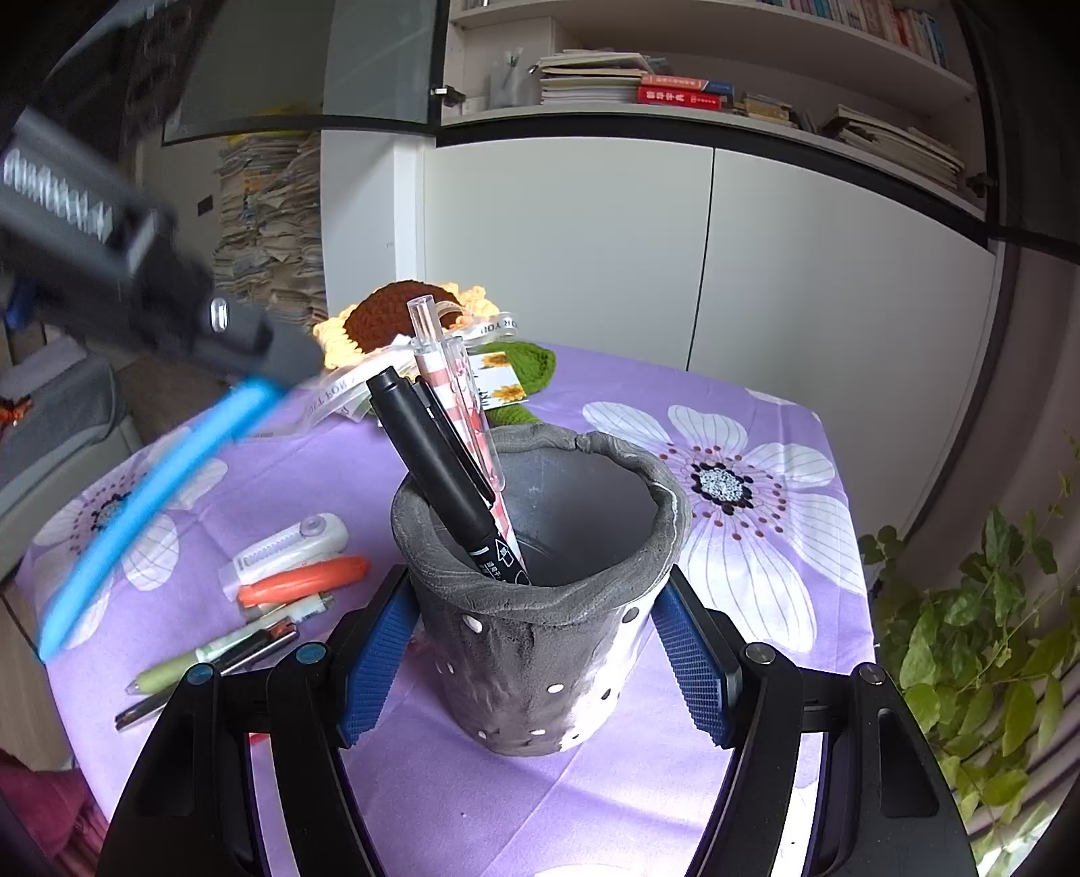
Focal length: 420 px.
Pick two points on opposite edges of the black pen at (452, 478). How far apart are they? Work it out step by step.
Physical size ~ 1.2 cm
Edge pixels: (425, 497), (468, 469)
Size in the image = sqrt((468 - 425)**2 + (497 - 469)**2) = 51 px
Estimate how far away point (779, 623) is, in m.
0.172
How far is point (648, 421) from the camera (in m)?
0.342
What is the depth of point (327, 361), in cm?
34.9
